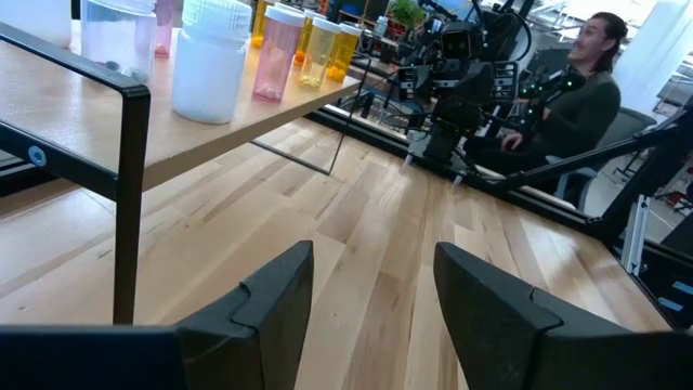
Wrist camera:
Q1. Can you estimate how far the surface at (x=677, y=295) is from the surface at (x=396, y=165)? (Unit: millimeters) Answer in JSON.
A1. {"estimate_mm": 599}

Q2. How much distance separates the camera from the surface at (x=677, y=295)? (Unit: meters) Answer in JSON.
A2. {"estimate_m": 0.672}

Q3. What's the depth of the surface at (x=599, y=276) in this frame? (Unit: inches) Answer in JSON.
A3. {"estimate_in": 21.3}

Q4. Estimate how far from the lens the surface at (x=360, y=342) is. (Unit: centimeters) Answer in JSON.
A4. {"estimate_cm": 28.3}

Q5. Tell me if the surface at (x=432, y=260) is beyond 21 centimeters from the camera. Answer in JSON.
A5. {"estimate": true}

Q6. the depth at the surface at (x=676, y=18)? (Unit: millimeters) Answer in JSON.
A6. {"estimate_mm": 2404}

